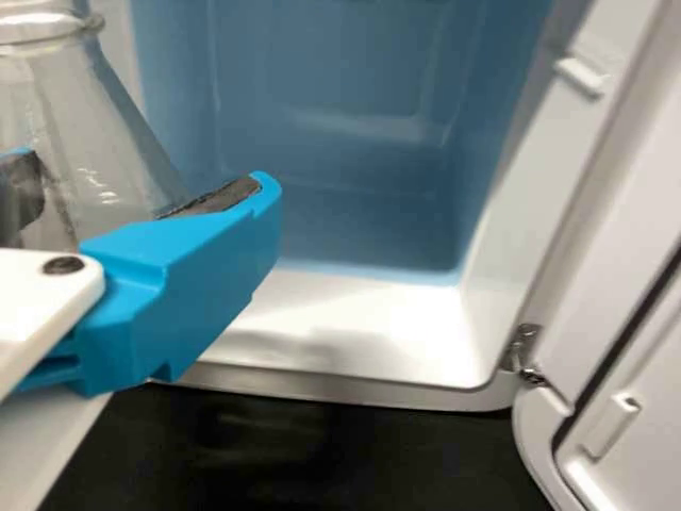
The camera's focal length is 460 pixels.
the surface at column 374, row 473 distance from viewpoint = 24.2 cm.
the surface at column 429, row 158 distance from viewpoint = 39.1 cm.
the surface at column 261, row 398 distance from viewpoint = 27.2 cm.
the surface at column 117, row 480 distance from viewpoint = 23.1 cm.
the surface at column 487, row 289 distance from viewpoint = 26.5 cm.
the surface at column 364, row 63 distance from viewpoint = 35.0 cm.
